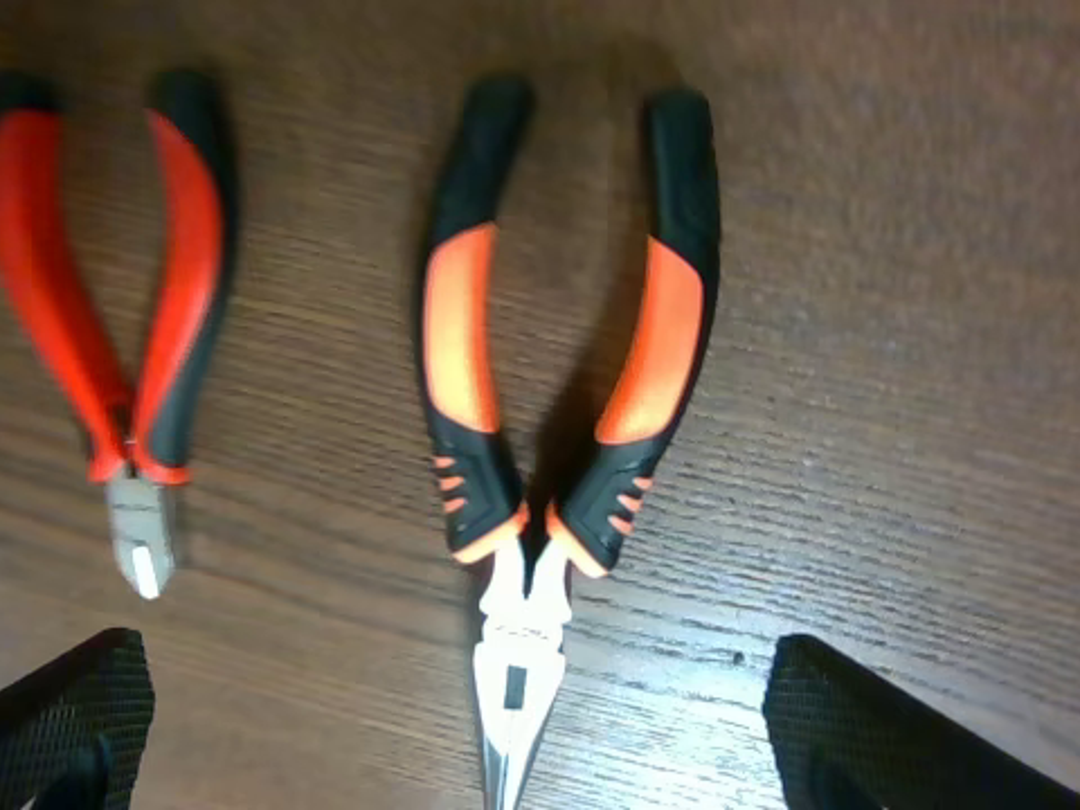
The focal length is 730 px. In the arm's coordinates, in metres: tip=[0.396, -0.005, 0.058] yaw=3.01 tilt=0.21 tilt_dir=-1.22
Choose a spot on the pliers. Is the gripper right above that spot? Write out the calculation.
Pliers: pixel (136, 419)
Spot straight below the gripper: (483, 518)
Error right in the image ≈ -0.075 m
Error up in the image ≈ 0.015 m
Image right, in the arm's axes = (cos(yaw), sin(yaw)) = (cos(3.01), sin(3.01)) = (-0.991, 0.131)
Image up, in the arm's axes = (-sin(yaw), cos(yaw)) = (-0.131, -0.991)
Move = error right × image right + error up × image up = -0.075 × (-0.991, 0.131) + 0.015 × (-0.131, -0.991) = (0.072, -0.025) m
New position = tip + move = (0.396, -0.005) + (0.072, -0.025) = (0.468, -0.030) m
Distance to move = √(0.072² + (-0.025)²) = 0.076 m
Lined up (within 0.02 m)? 0.076 ≥ 0.02, so no
